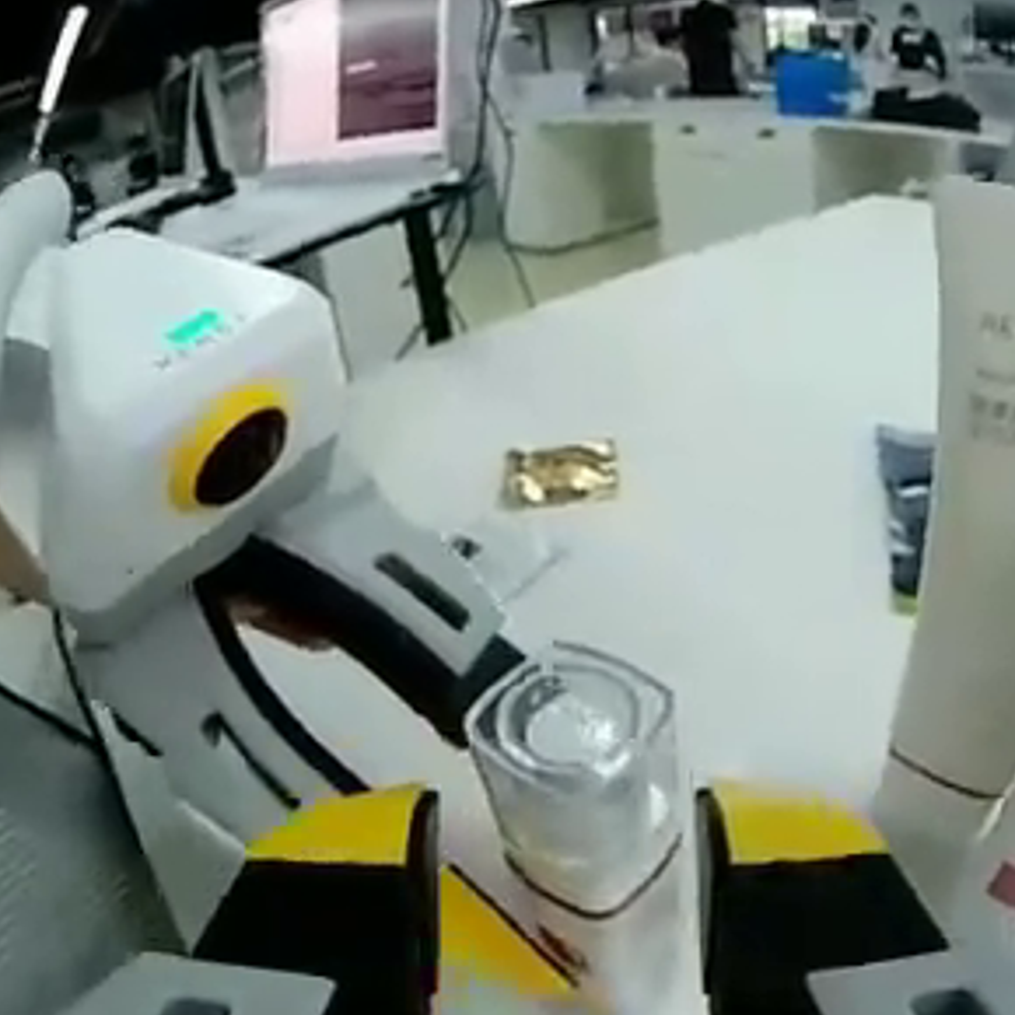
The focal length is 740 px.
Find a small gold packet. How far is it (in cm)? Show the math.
Location: (547, 477)
Edges: (504, 481), (619, 468)
Span in the image = √((619 − 504)² + (481 − 468)²) = 116 px
Actual span ≈ 6.5 cm
Distance from the camera = focal length × actual span ÷ span in the image = 740 × 6.5 ÷ 116 = 41.5 cm
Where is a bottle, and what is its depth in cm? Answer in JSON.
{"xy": [575, 757], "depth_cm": 11.0}
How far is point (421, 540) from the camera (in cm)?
18.8
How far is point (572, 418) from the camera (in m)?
0.480
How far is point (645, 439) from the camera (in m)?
0.445
